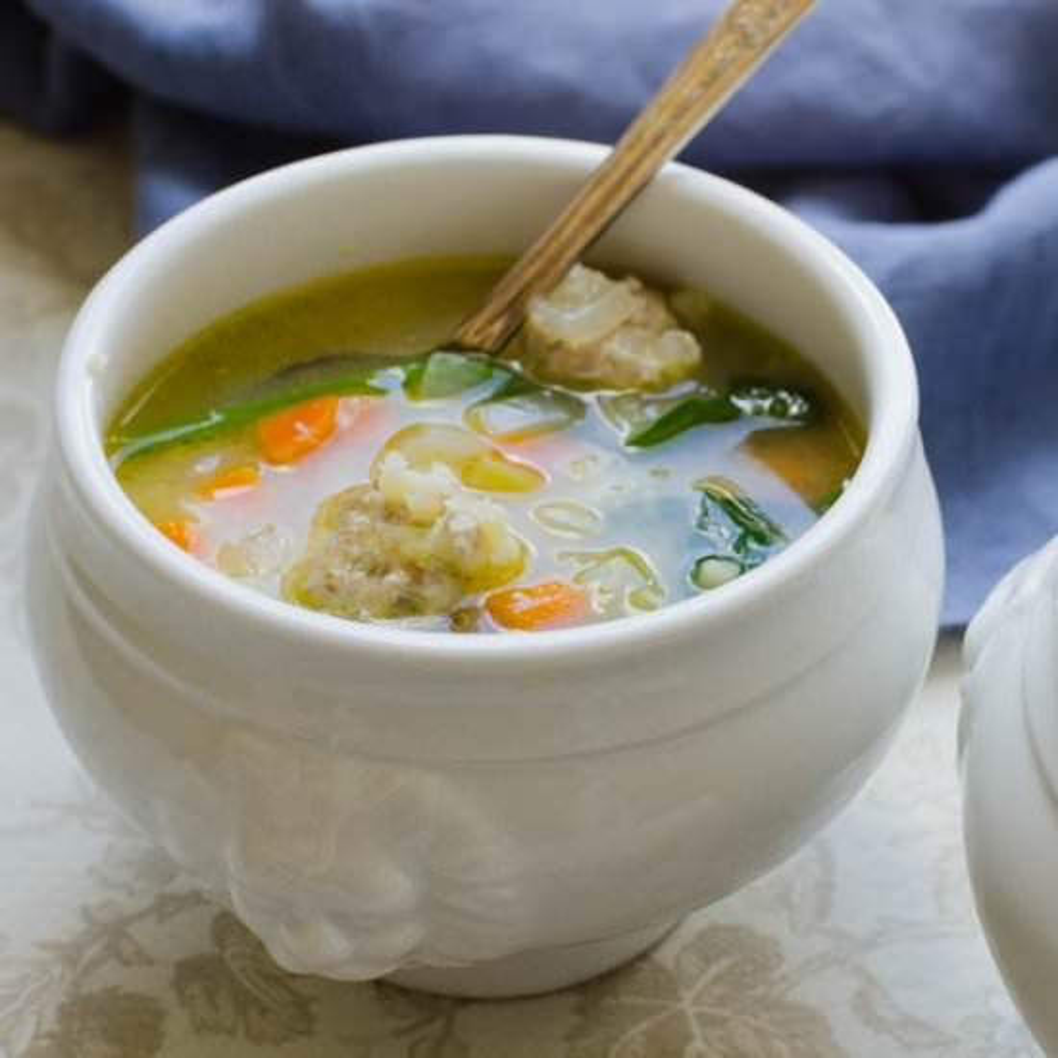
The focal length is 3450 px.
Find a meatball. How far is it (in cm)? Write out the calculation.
Position in the image: (403, 547)
Opposite edges: (291, 568), (510, 528)
Span in pixels = √((510 - 291)² + (568 - 528)²) = 223 px
True span ≈ 3.0 cm
Depth = focal length × true span / span in pixels = 3450 × 3.0 / 223 = 46.4 cm
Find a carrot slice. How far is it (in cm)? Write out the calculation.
Position in the image: (537, 606)
Opposite edges: (487, 608), (587, 603)
Span in pixels = √((587 - 487)² + (608 - 603)²) = 100 px
True span ≈ 1.3 cm
Depth = focal length × true span / span in pixels = 3450 × 1.3 / 100 = 44.9 cm
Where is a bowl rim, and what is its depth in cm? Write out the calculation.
Position in the image: (441, 643)
Opposite edges: (60, 418), (914, 412)
Span in pixels = √((914 - 60)² + (418 - 412)²) = 854 px
True span ≈ 11.4 cm
Depth = focal length × true span / span in pixels = 3450 × 11.4 / 854 = 46.1 cm
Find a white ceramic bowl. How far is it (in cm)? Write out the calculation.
Position in the image: (483, 730)
Opposite edges: (37, 637), (937, 599)
Span in pixels = √((937 - 37)² + (637 - 599)²) = 901 px
True span ≈ 11.7 cm
Depth = focal length × true span / span in pixels = 3450 × 11.7 / 901 = 44.8 cm
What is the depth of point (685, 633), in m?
0.433
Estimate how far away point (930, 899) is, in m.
0.520
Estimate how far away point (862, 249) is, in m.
0.600
